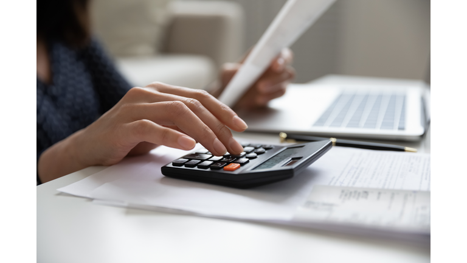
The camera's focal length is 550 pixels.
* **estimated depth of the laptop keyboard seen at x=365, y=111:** 714 millimetres
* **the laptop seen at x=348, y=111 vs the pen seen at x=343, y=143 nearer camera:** The pen
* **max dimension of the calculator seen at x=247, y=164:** 144 millimetres
